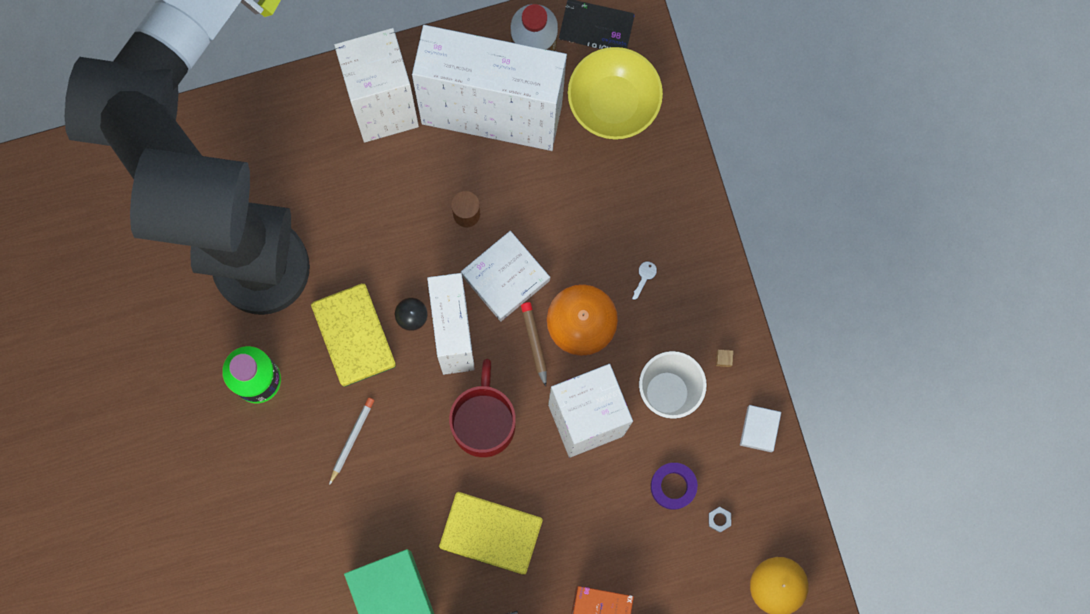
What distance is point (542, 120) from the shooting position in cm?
220.7

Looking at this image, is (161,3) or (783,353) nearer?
(161,3)

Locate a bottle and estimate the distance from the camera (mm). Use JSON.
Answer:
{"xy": [535, 27], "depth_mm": 2231}

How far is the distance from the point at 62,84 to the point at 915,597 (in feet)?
5.07

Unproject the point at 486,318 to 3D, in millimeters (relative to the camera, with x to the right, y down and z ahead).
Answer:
(-70, 14, 2310)

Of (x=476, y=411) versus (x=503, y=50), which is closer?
(x=503, y=50)

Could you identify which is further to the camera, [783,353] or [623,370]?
[783,353]

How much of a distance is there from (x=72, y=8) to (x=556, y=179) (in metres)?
1.07

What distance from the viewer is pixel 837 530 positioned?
291.2cm

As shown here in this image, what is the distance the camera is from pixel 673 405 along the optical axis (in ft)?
7.52

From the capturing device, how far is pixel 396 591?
2174 mm

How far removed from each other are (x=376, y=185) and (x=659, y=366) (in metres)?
0.41

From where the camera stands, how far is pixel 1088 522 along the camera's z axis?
2.92m

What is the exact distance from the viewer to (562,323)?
2.24 m

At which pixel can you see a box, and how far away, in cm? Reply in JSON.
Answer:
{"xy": [377, 84], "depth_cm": 215.2}

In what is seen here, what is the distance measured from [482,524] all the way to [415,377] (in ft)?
0.65

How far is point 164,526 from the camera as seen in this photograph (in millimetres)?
2266

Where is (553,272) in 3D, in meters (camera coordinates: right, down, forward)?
(0.010, -0.042, 2.320)

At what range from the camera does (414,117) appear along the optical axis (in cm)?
229.5
